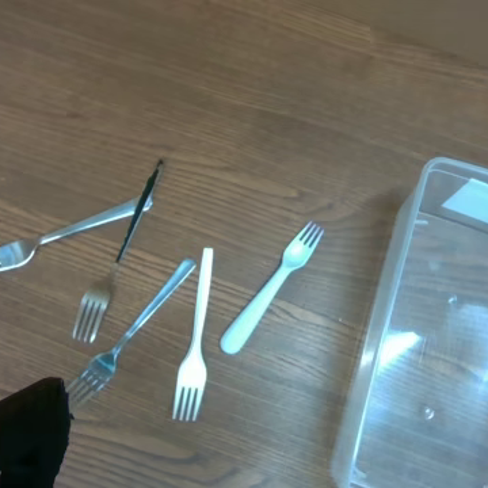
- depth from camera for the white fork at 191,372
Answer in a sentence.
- The range from the camera to the white fork at 191,372 is 42.3 centimeters.
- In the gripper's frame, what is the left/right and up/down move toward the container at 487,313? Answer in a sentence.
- Aligning the claw with the container at 487,313 in gripper coordinates takes 21.8 centimeters right and 20.2 centimeters down.
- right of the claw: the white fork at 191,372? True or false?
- false
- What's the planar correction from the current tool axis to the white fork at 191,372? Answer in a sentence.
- In the gripper's frame, pointing the fingers straight at the white fork at 191,372 calls for a shift of 8.9 centimeters left and 22.4 centimeters down.
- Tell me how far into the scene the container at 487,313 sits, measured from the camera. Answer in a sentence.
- The camera depth at the container at 487,313 is 47.3 centimeters.
